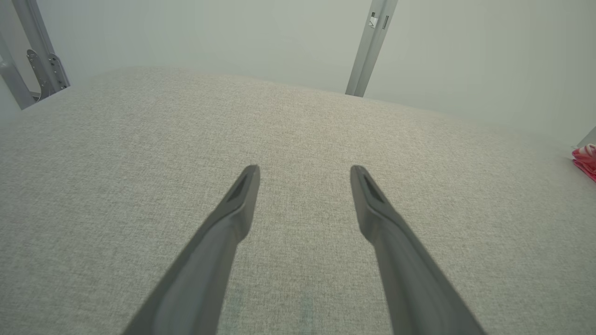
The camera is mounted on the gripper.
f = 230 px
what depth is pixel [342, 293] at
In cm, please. 16.2
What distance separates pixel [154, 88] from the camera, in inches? 13.5
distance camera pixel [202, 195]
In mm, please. 200
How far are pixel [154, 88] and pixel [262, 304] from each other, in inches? 13.6
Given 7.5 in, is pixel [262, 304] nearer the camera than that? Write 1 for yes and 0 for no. 1
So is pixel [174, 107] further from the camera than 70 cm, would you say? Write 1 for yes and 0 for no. 0
